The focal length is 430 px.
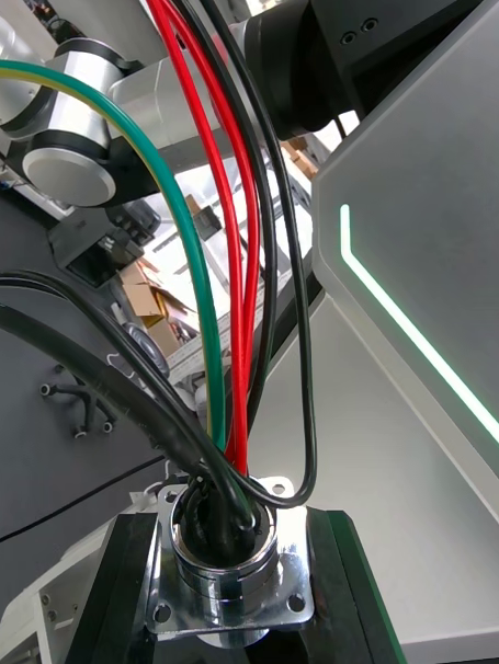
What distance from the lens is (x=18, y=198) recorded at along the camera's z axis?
8.317 feet

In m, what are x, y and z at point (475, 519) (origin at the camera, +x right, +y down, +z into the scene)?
(0.074, 0.062, 0.140)

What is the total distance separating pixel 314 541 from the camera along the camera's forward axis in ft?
0.315

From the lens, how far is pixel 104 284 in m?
2.986

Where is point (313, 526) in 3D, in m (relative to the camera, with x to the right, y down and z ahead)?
(0.015, 0.046, 0.101)

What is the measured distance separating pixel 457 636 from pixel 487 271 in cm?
12.1

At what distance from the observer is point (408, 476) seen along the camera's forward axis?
159 millimetres

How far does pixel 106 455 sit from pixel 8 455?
56.6 centimetres

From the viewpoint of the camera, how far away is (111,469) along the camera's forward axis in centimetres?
203.2

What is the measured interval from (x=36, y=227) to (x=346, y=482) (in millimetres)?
2836

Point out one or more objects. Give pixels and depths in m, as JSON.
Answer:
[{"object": "metal socket", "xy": [225, 560], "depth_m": 0.088}]

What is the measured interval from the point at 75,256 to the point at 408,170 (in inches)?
108.24

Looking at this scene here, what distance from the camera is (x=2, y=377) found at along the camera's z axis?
168.9 cm

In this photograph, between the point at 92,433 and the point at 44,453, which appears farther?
the point at 92,433

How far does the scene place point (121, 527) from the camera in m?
0.099

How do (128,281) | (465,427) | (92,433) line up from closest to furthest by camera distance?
(465,427) < (92,433) < (128,281)

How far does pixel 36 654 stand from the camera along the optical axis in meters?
0.428

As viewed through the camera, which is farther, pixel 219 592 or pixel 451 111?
pixel 451 111
